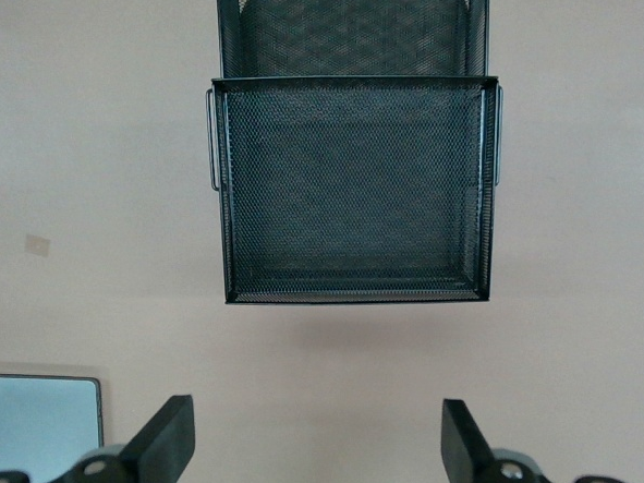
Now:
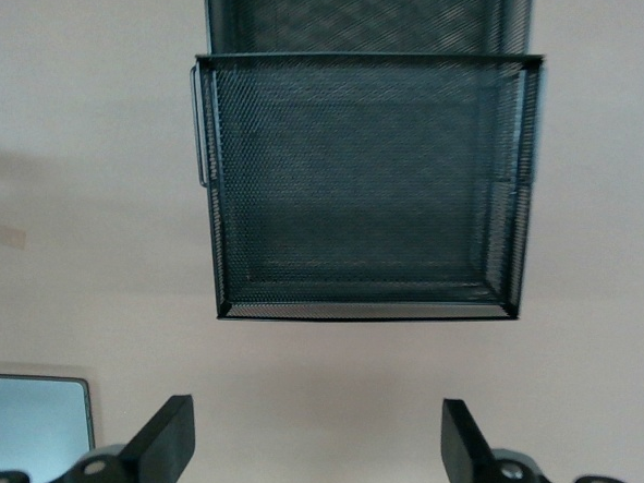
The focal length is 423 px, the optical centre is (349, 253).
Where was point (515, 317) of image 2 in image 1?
[487, 299]
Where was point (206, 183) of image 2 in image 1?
[218, 187]
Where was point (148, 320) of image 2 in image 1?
[158, 320]
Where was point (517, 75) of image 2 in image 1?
[479, 94]
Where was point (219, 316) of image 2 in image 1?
[227, 301]
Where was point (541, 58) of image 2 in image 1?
[497, 78]
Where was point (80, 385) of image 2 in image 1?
[92, 384]
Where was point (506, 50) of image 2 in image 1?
[471, 74]
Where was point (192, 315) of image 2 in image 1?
[199, 315]
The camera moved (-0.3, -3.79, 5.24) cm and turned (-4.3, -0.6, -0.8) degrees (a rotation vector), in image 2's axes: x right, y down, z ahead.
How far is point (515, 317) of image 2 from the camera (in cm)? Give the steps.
Match in image 1: (487, 299)
Lens distortion: small
With the camera's turn undone = (487, 299) rotated by (4.3, 0.6, 0.8) degrees = (491, 269)
Disparity in y = 269 - 317 = -48 px
Pixels from centre = 269 - 253 = 16 px
Depth = (focal length * move down - pixels from centre * move ahead) / disparity = (423 * (-3.79) - 16 * 5.24) / (-48) = (-1603.17 - 83.84) / (-48) = -1687.01 / (-48) = 35.1 cm
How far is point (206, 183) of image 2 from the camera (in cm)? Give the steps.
Match in image 1: (218, 187)
Lens distortion: small
With the camera's turn undone = (218, 187) rotated by (4.3, 0.6, 0.8) degrees = (222, 152)
Disparity in y = 152 - 183 = -31 px
Pixels from centre = 152 - 253 = -101 px
Depth = (focal length * move down - pixels from centre * move ahead) / disparity = (423 * (-3.79) - (-101) * 5.24) / (-31) = (-1603.17 - (-529.24)) / (-31) = -1073.93 / (-31) = 34.6 cm
